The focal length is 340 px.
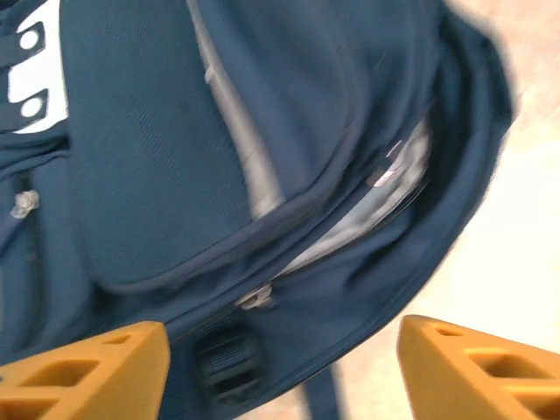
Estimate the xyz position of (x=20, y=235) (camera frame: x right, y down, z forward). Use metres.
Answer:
(-0.141, 0.014, 0.187)

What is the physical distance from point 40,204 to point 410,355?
0.20 metres

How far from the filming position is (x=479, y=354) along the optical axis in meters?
0.07

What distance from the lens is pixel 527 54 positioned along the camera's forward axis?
0.907 feet

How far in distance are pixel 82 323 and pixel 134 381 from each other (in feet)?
0.37

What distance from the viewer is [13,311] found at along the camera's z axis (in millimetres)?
171

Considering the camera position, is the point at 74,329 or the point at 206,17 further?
the point at 74,329

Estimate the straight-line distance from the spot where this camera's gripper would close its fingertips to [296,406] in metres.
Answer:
0.15

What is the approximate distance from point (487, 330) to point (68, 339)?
0.24 metres

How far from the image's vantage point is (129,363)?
2.88 inches

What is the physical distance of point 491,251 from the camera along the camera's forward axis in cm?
23.1

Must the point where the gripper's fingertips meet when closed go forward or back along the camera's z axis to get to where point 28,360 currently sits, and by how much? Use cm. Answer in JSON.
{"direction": "back", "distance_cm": 2.2}

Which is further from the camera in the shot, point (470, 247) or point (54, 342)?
point (470, 247)

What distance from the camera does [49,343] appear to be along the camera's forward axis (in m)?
0.17

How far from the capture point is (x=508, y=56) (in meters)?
0.28

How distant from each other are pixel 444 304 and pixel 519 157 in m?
0.12

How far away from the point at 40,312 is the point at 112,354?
0.13m

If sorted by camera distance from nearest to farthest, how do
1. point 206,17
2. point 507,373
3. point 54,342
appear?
1. point 507,373
2. point 206,17
3. point 54,342

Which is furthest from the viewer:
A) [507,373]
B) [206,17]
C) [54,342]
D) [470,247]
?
[470,247]

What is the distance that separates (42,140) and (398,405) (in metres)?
0.27

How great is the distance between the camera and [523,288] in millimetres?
222

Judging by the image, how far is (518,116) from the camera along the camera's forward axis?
0.26 meters

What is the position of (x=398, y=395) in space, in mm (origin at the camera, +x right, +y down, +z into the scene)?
(75, 115, 210)

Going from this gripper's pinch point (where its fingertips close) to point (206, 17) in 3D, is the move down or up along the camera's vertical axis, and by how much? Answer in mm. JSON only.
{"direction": "up", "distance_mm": 103}

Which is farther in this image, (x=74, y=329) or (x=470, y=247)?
(x=470, y=247)

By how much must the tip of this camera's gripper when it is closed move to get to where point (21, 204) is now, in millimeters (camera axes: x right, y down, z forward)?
(-146, -38, 99)

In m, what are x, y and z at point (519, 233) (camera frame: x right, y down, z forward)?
(0.166, 0.016, 0.233)
